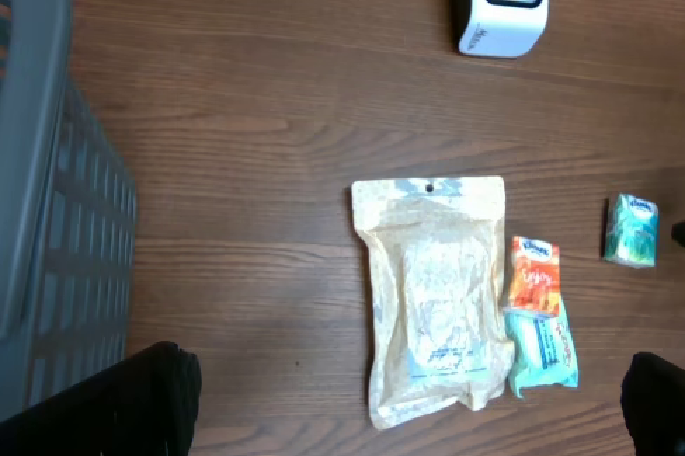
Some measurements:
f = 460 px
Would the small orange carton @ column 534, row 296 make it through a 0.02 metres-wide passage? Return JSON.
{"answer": false}
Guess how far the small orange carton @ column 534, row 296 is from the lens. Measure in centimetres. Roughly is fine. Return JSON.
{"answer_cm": 44}
